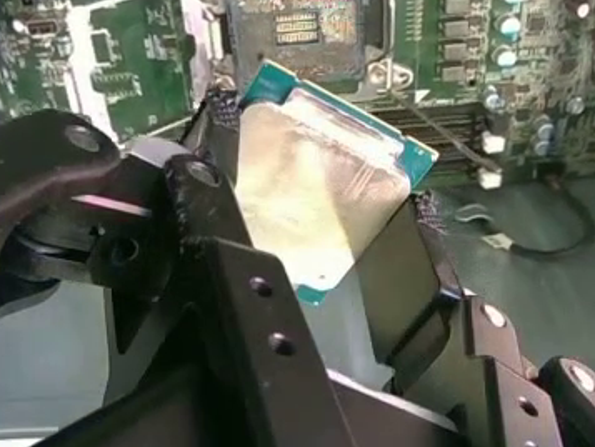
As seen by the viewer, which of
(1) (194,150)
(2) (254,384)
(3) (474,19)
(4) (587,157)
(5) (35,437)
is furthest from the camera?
(4) (587,157)

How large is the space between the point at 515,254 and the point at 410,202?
0.565 feet

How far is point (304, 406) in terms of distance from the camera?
71 mm

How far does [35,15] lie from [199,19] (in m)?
0.074

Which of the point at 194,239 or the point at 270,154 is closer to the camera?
the point at 194,239

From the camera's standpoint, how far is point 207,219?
0.099 m

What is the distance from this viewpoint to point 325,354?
260 mm

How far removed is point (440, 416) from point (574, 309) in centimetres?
19.9

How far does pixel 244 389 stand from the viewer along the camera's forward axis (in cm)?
7.0

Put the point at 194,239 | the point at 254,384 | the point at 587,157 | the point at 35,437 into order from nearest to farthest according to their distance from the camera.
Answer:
the point at 254,384
the point at 194,239
the point at 35,437
the point at 587,157

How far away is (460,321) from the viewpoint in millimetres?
117

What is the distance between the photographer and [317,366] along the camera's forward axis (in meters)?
0.078

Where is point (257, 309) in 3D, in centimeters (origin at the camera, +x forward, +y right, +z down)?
(8.2, -0.5, 1.1)

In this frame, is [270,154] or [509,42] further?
[509,42]

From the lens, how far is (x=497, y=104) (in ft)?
1.016

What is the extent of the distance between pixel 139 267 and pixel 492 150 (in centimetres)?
23.5

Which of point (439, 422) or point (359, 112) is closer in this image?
point (439, 422)

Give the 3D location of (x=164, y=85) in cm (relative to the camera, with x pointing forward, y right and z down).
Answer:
(30.6, -6.2, -6.4)

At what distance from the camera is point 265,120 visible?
0.138 metres

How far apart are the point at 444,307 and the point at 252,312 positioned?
5.6cm

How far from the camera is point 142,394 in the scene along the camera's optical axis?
0.072 meters

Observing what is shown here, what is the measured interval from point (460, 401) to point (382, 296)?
46mm

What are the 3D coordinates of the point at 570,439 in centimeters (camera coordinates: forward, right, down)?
(10.6, 4.3, 3.4)
